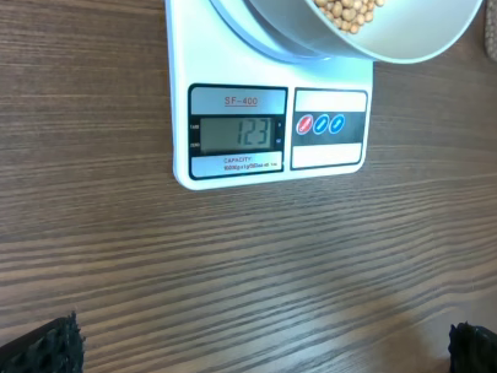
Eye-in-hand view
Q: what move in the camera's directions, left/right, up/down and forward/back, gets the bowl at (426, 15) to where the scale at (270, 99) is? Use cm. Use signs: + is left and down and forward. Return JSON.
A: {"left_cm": 9.3, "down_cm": 4.7, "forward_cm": 1.6}
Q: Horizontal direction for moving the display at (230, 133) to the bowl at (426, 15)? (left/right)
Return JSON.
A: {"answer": "right"}
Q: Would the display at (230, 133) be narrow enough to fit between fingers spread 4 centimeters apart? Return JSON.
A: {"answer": true}
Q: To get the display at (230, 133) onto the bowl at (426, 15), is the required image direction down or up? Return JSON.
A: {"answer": "up"}
